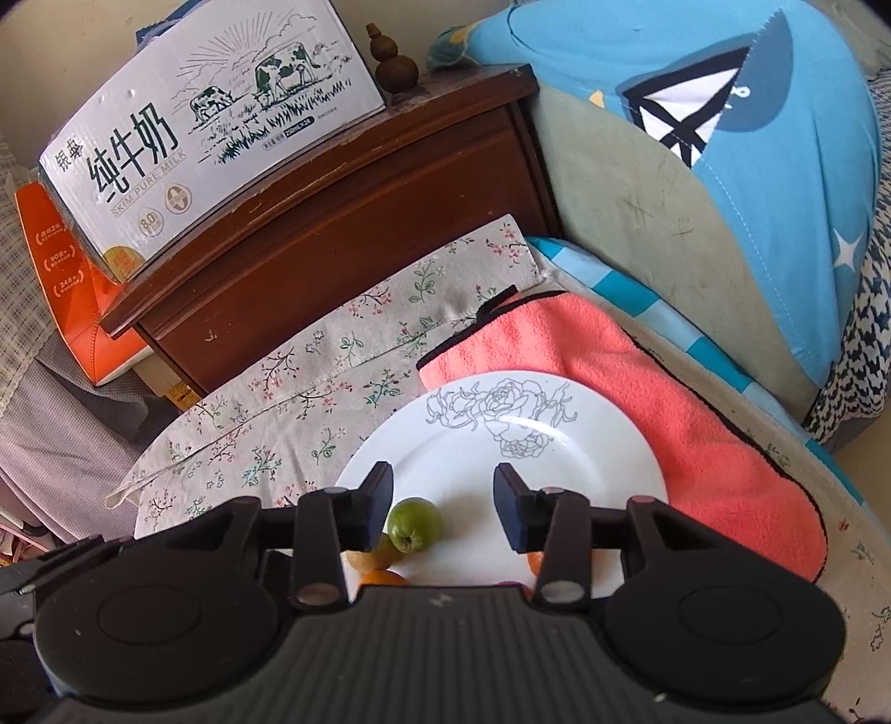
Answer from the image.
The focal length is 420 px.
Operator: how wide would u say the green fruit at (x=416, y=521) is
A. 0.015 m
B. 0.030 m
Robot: B
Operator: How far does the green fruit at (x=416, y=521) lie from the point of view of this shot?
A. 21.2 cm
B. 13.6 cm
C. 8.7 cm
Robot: A
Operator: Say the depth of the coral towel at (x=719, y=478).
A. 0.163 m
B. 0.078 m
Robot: A
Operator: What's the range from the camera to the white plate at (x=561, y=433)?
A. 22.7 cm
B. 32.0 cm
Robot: A
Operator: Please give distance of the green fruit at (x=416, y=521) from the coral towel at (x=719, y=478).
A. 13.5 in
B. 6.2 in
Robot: B
